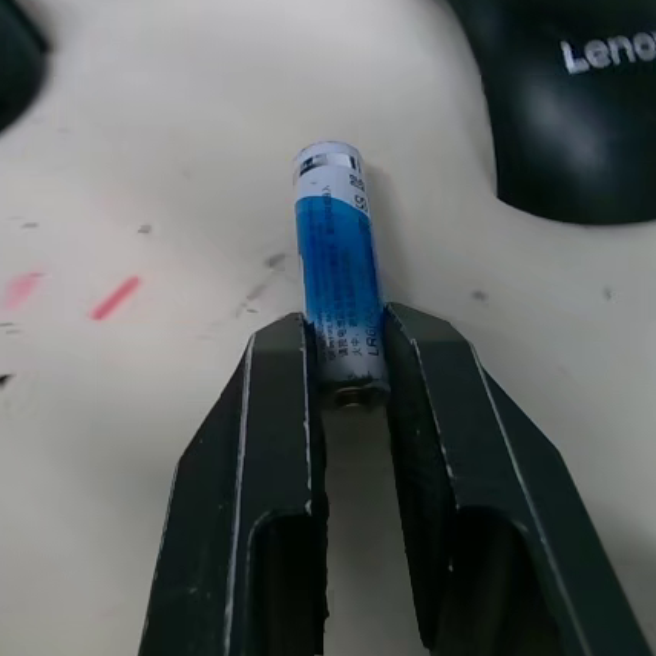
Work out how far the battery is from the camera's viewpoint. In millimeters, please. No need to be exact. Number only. 102
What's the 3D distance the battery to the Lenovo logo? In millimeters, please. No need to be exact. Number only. 72
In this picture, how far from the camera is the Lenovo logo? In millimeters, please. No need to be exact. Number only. 115
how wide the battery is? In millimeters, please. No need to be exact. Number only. 13
